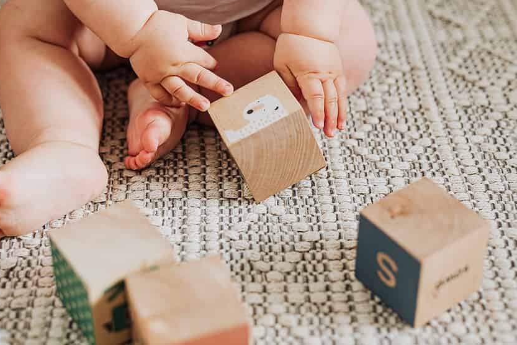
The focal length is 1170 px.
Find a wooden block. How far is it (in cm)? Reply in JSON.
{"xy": [421, 251], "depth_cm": 68.7}
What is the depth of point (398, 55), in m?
0.97
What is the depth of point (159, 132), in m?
0.83
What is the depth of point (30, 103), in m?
0.84
